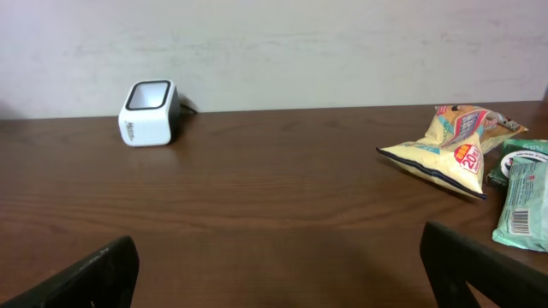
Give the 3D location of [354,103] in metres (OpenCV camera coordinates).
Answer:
(0.180, -0.107, 0.599)

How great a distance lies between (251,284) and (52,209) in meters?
0.30

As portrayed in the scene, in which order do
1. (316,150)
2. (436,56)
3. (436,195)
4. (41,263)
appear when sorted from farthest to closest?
(436,56)
(316,150)
(436,195)
(41,263)

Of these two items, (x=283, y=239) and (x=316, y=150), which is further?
(x=316, y=150)

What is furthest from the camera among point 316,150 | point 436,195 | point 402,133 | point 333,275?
point 402,133

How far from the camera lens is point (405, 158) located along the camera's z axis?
36.6cm

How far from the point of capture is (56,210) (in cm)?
36.6

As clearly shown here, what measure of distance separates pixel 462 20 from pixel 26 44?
0.85 meters

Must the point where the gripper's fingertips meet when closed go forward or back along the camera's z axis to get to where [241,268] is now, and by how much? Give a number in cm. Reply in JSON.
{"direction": "forward", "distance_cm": 18.5}

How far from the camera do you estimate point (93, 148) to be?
0.51 metres

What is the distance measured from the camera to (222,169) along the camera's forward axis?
0.43 meters

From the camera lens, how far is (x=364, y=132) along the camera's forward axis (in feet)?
1.68

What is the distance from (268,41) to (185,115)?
0.791ft

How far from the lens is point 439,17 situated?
0.51 metres

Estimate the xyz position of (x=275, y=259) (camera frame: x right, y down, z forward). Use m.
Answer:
(0.004, 0.111, 0.287)

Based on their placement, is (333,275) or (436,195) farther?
(436,195)

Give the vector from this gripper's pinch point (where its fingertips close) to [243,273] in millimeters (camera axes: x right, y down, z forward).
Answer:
(-27, 85, 180)

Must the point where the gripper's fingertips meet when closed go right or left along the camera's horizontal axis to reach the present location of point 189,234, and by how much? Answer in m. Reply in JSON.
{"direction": "left", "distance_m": 0.095}

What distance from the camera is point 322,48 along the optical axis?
53.7cm

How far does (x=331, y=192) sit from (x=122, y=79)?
493 millimetres

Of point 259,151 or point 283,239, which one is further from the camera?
point 259,151

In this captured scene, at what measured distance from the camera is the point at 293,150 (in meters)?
0.47

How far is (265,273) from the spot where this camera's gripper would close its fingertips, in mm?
198

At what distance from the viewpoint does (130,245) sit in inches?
3.41

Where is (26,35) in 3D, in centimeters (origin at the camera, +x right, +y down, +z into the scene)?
(-48.1, -23.1, 54.3)

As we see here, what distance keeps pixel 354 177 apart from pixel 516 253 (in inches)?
7.43

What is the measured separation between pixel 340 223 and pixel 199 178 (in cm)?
21.3
